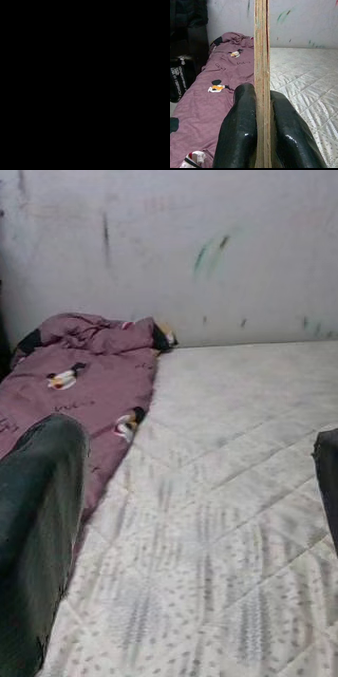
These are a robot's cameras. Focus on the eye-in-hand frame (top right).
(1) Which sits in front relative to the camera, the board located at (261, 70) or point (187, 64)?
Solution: board located at (261, 70)
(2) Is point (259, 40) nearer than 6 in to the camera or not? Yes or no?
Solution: yes
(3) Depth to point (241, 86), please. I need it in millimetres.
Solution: 93
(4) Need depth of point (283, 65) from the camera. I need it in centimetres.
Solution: 105.7
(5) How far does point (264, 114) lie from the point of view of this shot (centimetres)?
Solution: 7.3
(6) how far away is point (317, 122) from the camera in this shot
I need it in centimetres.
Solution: 58.4
